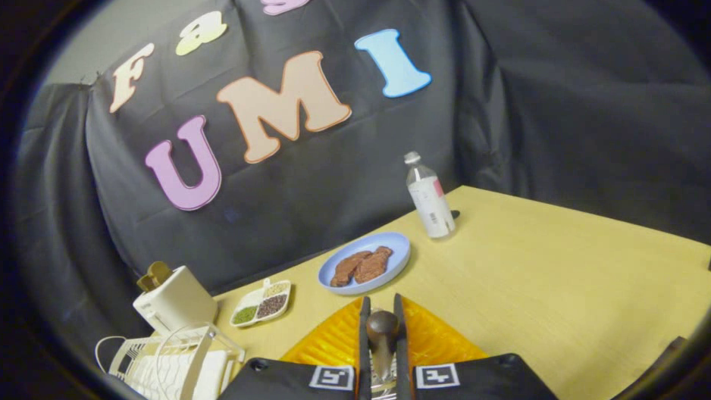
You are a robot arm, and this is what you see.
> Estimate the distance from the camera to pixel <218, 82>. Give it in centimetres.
The range from the camera to pixel <218, 82> is 67.6 cm.
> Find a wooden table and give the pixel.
<561, 285>
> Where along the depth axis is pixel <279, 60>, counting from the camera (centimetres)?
The camera depth at pixel <279, 60> is 69.0 cm.
